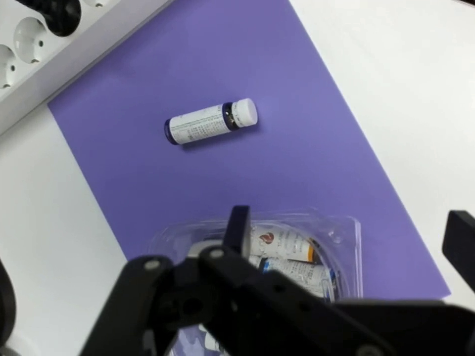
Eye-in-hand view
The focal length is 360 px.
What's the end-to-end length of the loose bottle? About 81 mm.
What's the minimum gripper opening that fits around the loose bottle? About 24 mm.
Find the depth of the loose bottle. About 297 mm.
